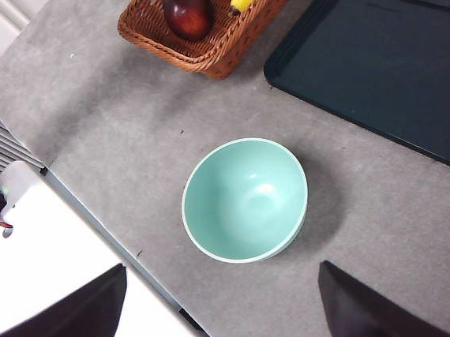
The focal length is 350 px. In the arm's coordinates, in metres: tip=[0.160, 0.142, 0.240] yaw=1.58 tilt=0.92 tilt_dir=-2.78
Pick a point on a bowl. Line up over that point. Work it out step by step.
Bowl: pixel (245, 200)
Going straight down, the gripper lands at: (327, 332)
Error right in the picture ≈ -0.066 m
Error up in the picture ≈ 0.131 m
Picture right, in the arm's axes = (cos(yaw), sin(yaw)) = (cos(1.58), sin(1.58)) = (-0.009, 1.000)
Picture up, in the arm's axes = (-sin(yaw), cos(yaw)) = (-1.000, -0.009)
Move = error right · picture right + error up · picture up = -0.066 · (-0.009, 1.000) + 0.131 · (-1.000, -0.009) = (-0.130, -0.067) m
Goal = tip + move = (0.160, 0.142) + (-0.130, -0.067) = (0.030, 0.075) m
Length of the move = √((-0.130)² + (-0.067)²) = 0.146 m
Lined up before the move (within 0.02 m)? 0.146 ≥ 0.02, so no
